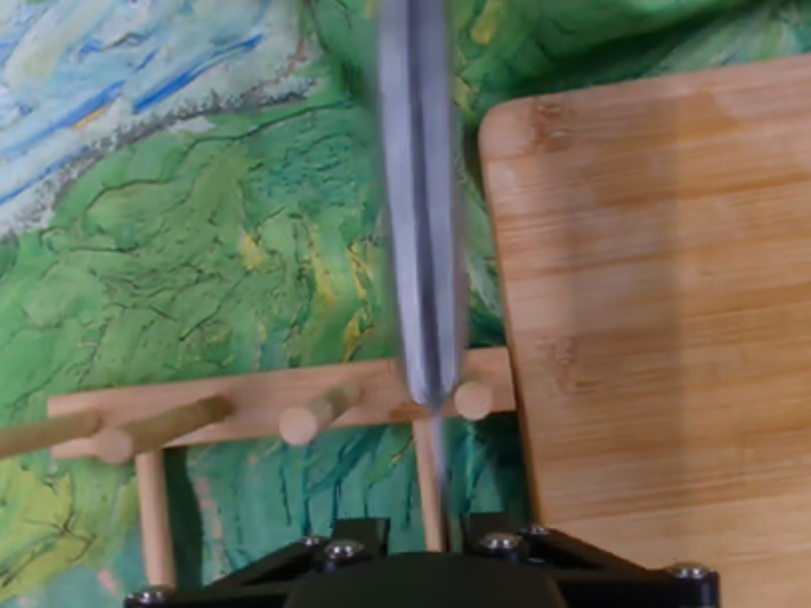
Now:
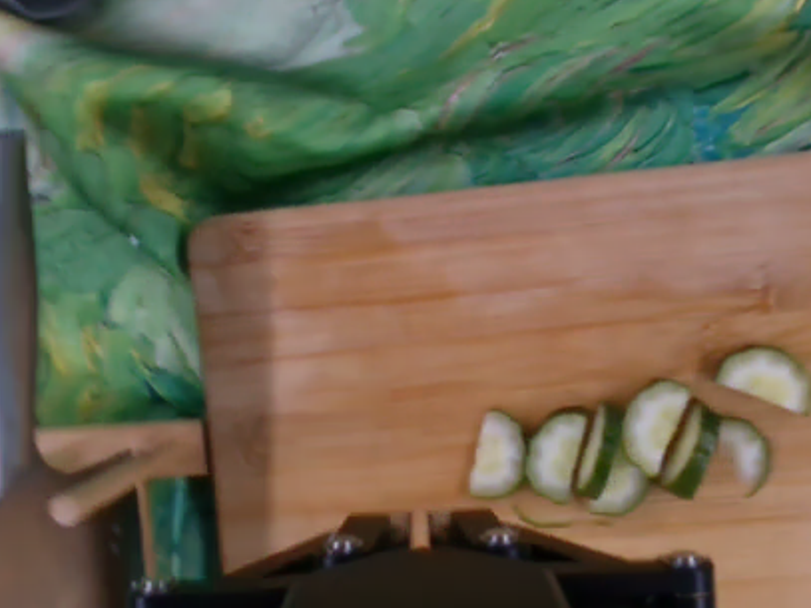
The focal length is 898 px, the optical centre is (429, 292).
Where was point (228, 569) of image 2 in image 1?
[543, 522]
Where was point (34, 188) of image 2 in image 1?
[284, 85]
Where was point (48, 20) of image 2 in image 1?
out of view
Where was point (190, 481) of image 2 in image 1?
[484, 421]
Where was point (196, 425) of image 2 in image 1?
[500, 351]
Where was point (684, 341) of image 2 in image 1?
out of view
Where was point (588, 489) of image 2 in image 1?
out of view
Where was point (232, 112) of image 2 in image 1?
out of view
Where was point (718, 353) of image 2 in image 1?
out of view
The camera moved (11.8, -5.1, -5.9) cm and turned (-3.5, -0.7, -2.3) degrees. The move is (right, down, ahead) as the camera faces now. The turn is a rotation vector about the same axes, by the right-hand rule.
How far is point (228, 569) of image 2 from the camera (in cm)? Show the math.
Match in image 1: (543, 522)
Lens distortion: small
Corrected for the turn = (543, 522) rotated by (3.5, 0.7, 2.3) degrees = (544, 469)
Disparity in x = 544 - 228 = 316 px
Pixels from centre = 544 - 429 = 115 px
Depth = (focal length * move right - pixels from centre * move ahead) / disparity = (898 * 11.8 - 115 * (-5.9)) / 316 = (10596.4 - (-678.5)) / 316 = 11274.9 / 316 = 35.7 cm
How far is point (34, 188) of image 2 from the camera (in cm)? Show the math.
Match in image 1: (284, 85)
Lens distortion: small
Corrected for the turn = (284, 85) rotated by (3.5, 0.7, 2.3) degrees = (303, 21)
Disparity in x = 303 - 34 = 269 px
Pixels from centre = 303 - 429 = -126 px
Depth = (focal length * move right - pixels from centre * move ahead) / disparity = (898 * 11.8 - (-126) * (-5.9)) / 269 = (10596.4 - 743.4) / 269 = 9853 / 269 = 36.6 cm
